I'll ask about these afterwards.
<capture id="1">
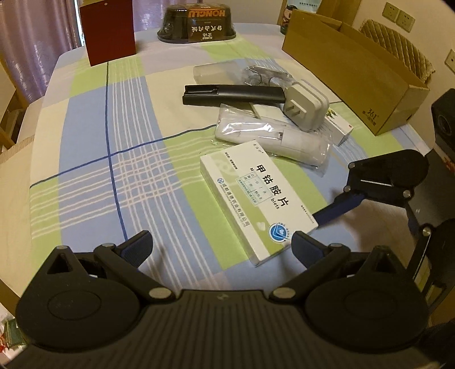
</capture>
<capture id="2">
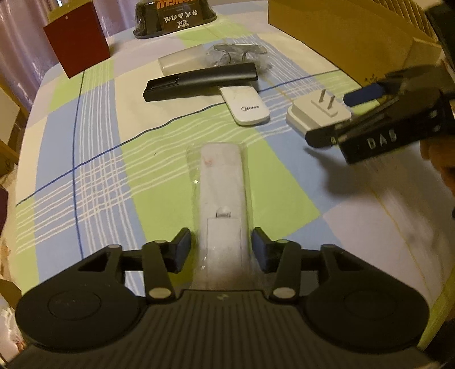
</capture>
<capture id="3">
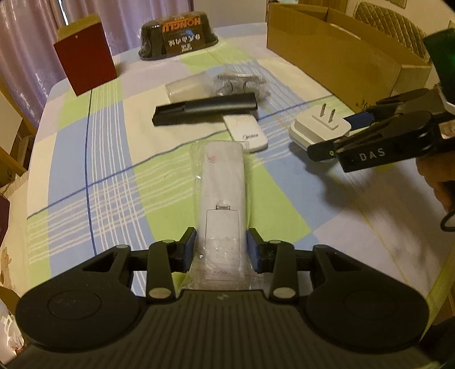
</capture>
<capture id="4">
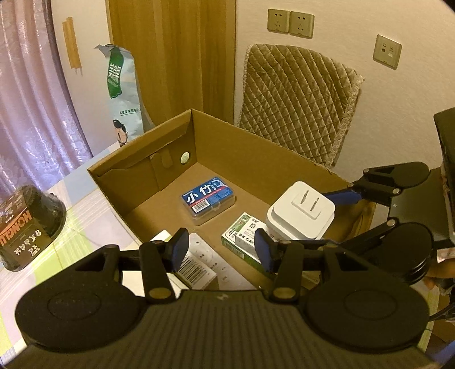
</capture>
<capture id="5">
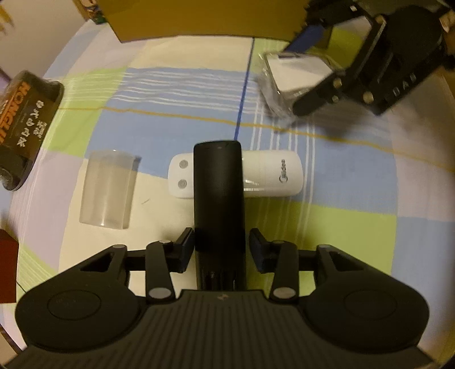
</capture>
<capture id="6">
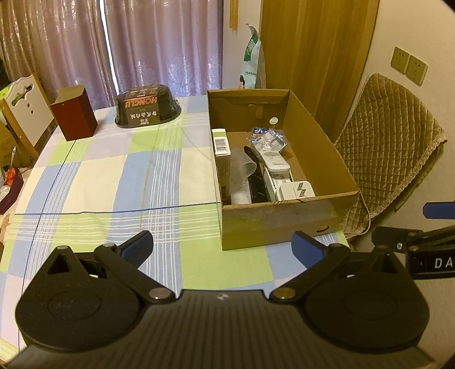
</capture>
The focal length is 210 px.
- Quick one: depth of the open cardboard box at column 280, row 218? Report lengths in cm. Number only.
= 28.3
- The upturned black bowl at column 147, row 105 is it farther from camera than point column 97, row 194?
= Yes.
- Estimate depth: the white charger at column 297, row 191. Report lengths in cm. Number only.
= 31.8
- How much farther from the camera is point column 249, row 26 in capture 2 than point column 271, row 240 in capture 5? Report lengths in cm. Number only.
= 21.3
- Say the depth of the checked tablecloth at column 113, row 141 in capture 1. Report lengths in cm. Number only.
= 24.3
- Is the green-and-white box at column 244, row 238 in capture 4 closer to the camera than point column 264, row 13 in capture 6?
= Yes.
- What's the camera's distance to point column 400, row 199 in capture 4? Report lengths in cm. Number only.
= 13.2
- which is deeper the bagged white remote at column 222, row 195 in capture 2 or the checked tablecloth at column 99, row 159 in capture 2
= checked tablecloth
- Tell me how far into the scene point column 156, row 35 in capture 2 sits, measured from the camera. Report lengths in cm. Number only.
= 37.2
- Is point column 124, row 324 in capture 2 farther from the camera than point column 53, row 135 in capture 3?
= No.
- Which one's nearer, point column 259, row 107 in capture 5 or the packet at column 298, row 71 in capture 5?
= packet at column 298, row 71 in capture 5
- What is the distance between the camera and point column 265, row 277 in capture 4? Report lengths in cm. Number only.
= 27.7
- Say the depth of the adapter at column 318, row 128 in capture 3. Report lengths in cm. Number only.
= 20.9
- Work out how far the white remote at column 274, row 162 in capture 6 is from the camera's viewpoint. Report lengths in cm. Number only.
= 37.7
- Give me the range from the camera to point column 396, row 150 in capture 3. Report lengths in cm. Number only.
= 10.8
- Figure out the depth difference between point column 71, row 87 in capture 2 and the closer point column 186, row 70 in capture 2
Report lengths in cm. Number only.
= 4.4
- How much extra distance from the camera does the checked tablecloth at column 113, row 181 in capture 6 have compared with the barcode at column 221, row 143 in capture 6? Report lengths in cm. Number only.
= 10.4
